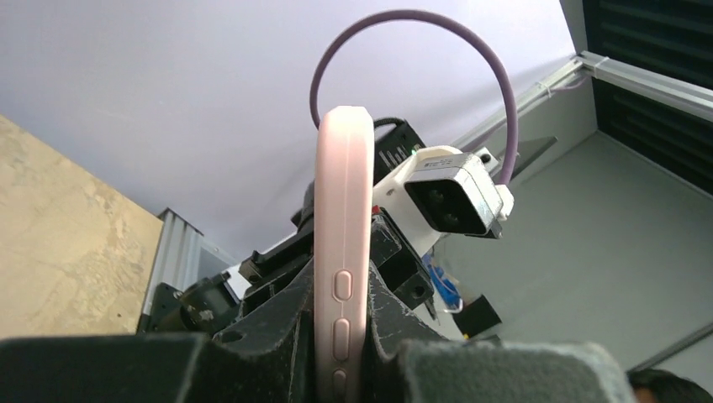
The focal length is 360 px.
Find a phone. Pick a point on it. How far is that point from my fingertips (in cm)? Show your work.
Where the fingertips would meet: pixel (342, 264), depth ≈ 14.8 cm
Phone: pixel (345, 138), depth ≈ 7.4 cm
Ahead = object depth - fingertip depth = 7.4 - 14.8 = -7.4 cm
Right of the fingertips ≈ 0.4 cm
Down from the fingertips ≈ -3.8 cm
Total distance = sqrt(ahead^2 + right^2 + down^2) = sqrt((-7.4)^2 + 0.4^2 + (-3.8)^2) = 8.3 cm
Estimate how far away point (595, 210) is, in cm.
286.1
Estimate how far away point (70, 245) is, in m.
0.52
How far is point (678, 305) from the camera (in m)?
2.27
